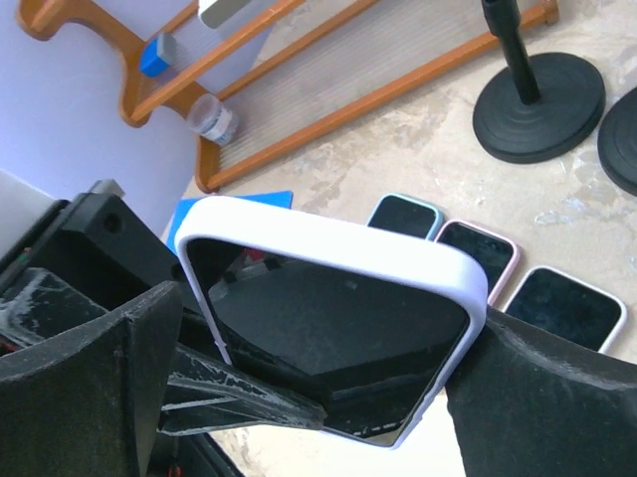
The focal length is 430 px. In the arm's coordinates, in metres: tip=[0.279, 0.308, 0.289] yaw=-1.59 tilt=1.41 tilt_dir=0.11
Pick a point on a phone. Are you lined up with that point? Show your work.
Phone: at (563, 305)
Going straight down, the gripper lands at: (512, 387)
Offset right in the image ≈ 0.052 m
Offset up in the image ≈ 0.055 m
Image right, in the arm's axes = (cos(yaw), sin(yaw)) = (cos(-1.59), sin(-1.59)) = (-0.019, -1.000)
Image up, in the arm's axes = (-sin(yaw), cos(yaw)) = (1.000, -0.019)
Move = offset right × image right + offset up × image up = 0.052 × (-0.019, -1.000) + 0.055 × (1.000, -0.019) = (0.054, -0.053) m
New position = tip + move = (0.279, 0.308) + (0.054, -0.053) = (0.333, 0.255) m
Distance to move = √(0.054² + (-0.053)²) = 0.076 m
Lined up (within 0.02 m)? 0.076 ≥ 0.02, so no
